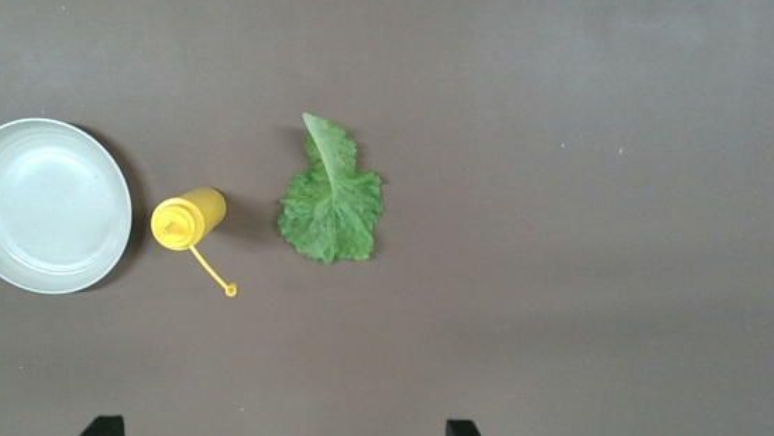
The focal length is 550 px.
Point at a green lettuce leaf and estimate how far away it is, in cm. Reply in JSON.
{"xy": [330, 195], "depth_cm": 60.1}
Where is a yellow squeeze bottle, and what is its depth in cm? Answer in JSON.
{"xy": [183, 222], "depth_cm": 48.1}
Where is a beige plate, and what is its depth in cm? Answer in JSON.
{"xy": [44, 205], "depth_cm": 62.8}
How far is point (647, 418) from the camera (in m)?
0.663
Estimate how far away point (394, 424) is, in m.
0.673
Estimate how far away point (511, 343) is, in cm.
65.0
